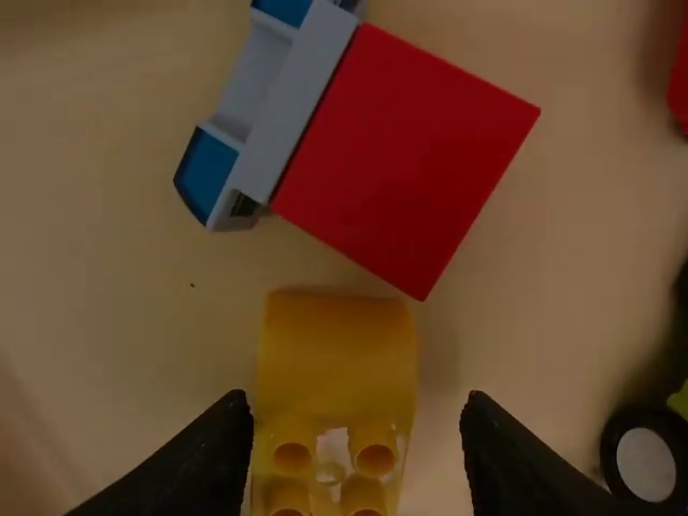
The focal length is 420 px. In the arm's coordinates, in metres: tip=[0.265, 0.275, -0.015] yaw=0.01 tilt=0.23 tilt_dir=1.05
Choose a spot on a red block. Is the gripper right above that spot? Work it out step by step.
Red block: at (409, 151)
Where the gripper would land: (355, 414)
Error right in the picture: about 0.007 m
Error up in the picture: about 0.058 m
Picture right, in the arm's axes = (cos(yaw), sin(yaw)) = (cos(0.01), sin(0.01)) = (1.000, 0.010)
Picture up, in the arm's axes = (-sin(yaw), cos(yaw)) = (-0.010, 1.000)
Move = error right * picture right + error up * picture up = 0.007 * (1.000, 0.010) + 0.058 * (-0.010, 1.000) = (0.006, 0.058) m
New position = tip + move = (0.265, 0.275) + (0.006, 0.058) = (0.271, 0.333) m
Distance to move = sqrt(0.006^2 + 0.058^2) = 0.058 m
Lined up (within 0.02 m)? 0.058 >= 0.02, so no
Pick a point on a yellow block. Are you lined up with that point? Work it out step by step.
Yellow block: at (339, 356)
Where the gripper would land: (355, 414)
Error right in the picture: about -0.004 m
Error up in the picture: about 0.018 m
Picture right, in the arm's axes = (cos(yaw), sin(yaw)) = (cos(0.01), sin(0.01)) = (1.000, 0.010)
Picture up, in the arm's axes = (-sin(yaw), cos(yaw)) = (-0.010, 1.000)
Move = error right * picture right + error up * picture up = -0.004 * (1.000, 0.010) + 0.018 * (-0.010, 1.000) = (-0.004, 0.018) m
New position = tip + move = (0.265, 0.275) + (-0.004, 0.018) = (0.261, 0.293) m
Distance to move = sqrt((-0.004)^2 + 0.018^2) = 0.018 m
Lined up (within 0.02 m)? 0.018 < 0.02, so yes
